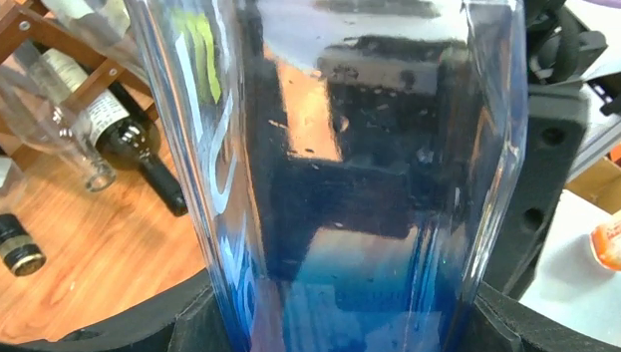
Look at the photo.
The camera sees the spot at <60, 205> at a depth of 538mm.
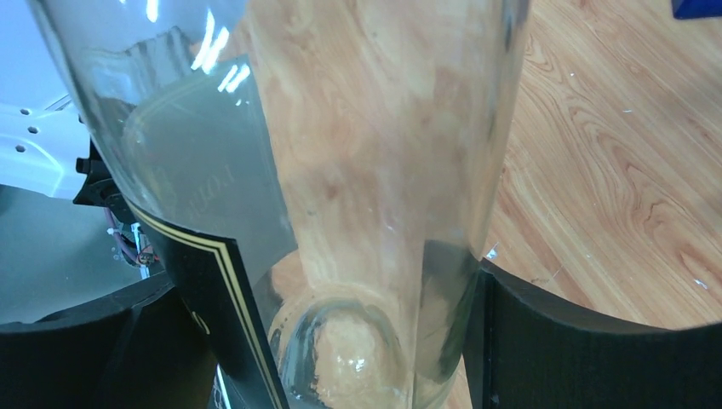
The camera sees the spot at <665, 37> at a depth of 364mm.
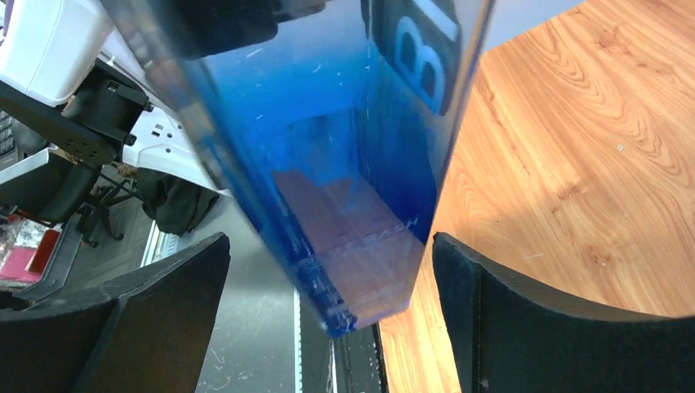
The camera sees the spot at <657, 206> at a depth of 383mm.
